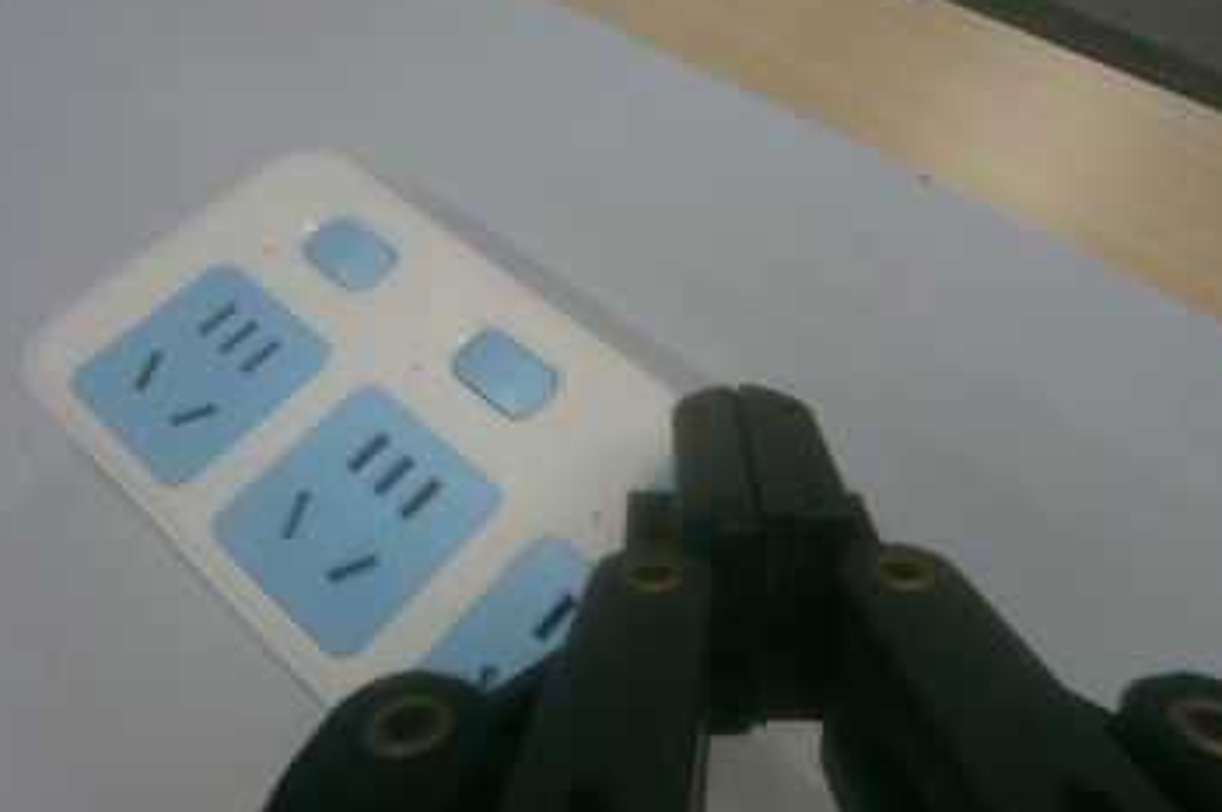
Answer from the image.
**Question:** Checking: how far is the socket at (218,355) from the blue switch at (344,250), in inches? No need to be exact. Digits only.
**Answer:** 1

